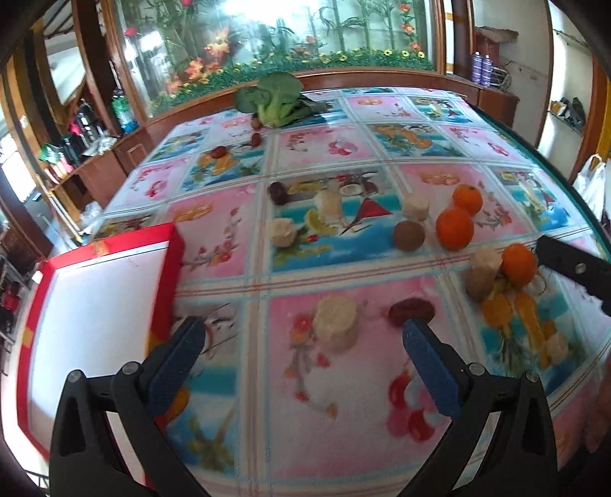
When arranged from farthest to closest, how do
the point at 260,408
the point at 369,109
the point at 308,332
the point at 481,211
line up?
the point at 369,109
the point at 481,211
the point at 308,332
the point at 260,408

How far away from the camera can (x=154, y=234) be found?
20.0 centimetres

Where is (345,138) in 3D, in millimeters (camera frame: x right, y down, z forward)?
(62, -166, 310)

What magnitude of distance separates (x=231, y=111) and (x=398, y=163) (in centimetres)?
46.4

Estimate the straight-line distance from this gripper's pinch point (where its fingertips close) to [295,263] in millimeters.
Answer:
58

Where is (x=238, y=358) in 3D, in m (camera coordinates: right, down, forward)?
(-0.043, 0.070, 0.139)

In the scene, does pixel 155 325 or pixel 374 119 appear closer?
pixel 155 325

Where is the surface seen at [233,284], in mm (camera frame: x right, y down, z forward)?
(-54, 25, 178)

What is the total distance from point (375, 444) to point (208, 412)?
0.103 m

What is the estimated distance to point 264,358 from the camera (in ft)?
0.451

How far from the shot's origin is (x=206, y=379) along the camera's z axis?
0.428 feet

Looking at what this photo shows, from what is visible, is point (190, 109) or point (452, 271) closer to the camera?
point (452, 271)

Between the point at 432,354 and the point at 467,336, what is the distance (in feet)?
0.261

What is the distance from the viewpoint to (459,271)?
0.154 m

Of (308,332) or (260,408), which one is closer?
(260,408)

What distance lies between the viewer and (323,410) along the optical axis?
0.367ft

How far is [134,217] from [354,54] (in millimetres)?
1303

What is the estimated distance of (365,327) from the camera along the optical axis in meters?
0.142

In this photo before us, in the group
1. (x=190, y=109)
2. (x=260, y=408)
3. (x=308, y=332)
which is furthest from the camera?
(x=190, y=109)

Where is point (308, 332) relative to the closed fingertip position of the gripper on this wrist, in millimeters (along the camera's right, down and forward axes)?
(4, 17, 15)

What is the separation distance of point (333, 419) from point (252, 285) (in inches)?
4.40

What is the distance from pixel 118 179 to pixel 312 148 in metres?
1.423

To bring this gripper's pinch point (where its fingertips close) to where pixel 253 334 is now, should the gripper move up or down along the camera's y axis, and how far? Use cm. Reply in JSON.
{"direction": "down", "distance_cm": 2.0}

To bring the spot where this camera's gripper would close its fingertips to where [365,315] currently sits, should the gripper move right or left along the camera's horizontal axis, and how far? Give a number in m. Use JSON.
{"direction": "right", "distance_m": 0.041}

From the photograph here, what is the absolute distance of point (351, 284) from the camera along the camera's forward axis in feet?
0.537

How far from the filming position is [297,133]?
34.5 cm

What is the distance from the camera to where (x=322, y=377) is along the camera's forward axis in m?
0.125
